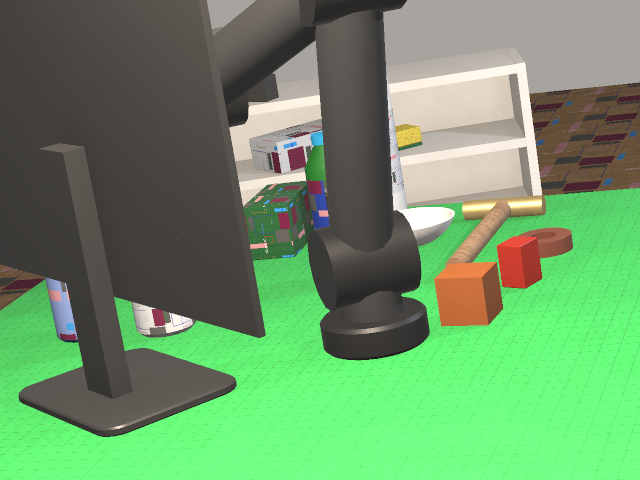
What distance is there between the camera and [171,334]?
2.00 meters

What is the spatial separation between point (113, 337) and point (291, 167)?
1.40m

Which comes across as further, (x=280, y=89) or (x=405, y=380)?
(x=280, y=89)

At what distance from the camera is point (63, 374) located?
74.40 inches

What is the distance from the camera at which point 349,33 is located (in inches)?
65.38

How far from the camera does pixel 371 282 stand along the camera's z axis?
1.79 meters

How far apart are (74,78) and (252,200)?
2.033 feet

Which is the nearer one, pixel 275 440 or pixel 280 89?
pixel 275 440

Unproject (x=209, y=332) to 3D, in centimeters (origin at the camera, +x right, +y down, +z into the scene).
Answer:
(-13.1, 11.0, 199.0)

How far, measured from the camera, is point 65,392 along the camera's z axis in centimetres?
182.7

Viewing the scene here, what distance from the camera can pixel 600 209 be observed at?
2.25 meters

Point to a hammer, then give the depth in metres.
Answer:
(493, 221), 2.189 metres

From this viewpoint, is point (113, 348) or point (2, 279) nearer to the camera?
point (113, 348)

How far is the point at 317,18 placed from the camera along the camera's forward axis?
1.64m

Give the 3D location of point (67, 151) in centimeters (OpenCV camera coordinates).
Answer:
(-25.8, -9.0, 171.5)

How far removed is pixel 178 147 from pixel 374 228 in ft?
0.94

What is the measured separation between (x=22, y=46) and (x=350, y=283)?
1.409 ft

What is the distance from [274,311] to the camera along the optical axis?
2.03 meters
